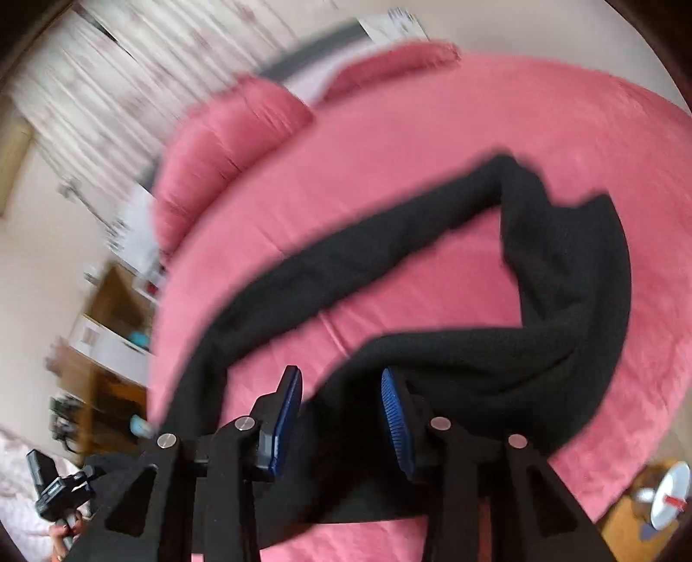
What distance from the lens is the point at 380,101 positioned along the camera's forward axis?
2.337 feet

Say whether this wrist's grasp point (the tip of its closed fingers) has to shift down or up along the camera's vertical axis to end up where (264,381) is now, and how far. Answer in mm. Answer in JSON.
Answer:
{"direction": "down", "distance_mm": 70}

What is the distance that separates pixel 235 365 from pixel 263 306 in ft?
0.34

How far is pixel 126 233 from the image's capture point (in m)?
1.48

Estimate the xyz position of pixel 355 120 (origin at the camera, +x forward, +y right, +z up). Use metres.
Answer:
(0.700, 0.048, 0.573)

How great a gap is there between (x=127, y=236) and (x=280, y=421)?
86.37 inches

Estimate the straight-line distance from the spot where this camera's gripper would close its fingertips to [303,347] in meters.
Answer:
0.20

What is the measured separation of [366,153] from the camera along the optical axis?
1.713 feet

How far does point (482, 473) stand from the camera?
58 mm

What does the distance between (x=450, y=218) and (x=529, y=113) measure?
375 millimetres

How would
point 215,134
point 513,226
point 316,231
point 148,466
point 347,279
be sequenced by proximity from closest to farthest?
point 148,466 → point 513,226 → point 347,279 → point 316,231 → point 215,134

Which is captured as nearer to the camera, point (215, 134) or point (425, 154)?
point (425, 154)

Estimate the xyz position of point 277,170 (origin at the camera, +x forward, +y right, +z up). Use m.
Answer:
(0.780, -0.203, 0.427)

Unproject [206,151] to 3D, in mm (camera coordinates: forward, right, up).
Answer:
(863, -543, 612)

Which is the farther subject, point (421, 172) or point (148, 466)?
point (421, 172)

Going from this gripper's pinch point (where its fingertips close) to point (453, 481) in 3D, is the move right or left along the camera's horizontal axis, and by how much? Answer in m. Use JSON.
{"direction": "right", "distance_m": 0.028}

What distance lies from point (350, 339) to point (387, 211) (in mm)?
162

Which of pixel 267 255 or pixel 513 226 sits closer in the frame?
pixel 513 226

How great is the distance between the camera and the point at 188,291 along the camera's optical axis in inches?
26.57

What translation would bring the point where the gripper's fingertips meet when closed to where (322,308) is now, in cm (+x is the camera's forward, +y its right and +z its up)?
(20.6, -2.3, 2.8)

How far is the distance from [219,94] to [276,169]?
44.21 inches

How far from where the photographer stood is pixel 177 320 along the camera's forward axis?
633 mm

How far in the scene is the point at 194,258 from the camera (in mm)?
788

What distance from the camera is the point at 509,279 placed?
22.9 centimetres

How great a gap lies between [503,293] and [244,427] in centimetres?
24.8

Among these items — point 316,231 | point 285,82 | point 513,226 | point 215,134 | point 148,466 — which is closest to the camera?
point 148,466

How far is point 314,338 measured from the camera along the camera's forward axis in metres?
0.32
